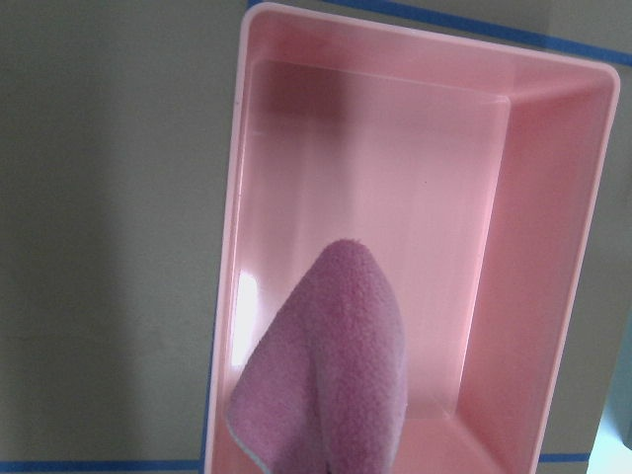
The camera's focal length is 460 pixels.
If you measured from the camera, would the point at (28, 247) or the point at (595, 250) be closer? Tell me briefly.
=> Should be the point at (28, 247).
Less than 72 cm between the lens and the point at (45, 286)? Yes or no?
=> yes
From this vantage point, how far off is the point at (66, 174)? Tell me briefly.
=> Approximately 33.5 cm.
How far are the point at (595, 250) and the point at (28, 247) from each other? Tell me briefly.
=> About 49.3 cm apart.
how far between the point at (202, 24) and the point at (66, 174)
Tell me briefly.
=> I'd say 14.8 cm.
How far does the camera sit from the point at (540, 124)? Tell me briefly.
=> The depth is 35.7 cm.
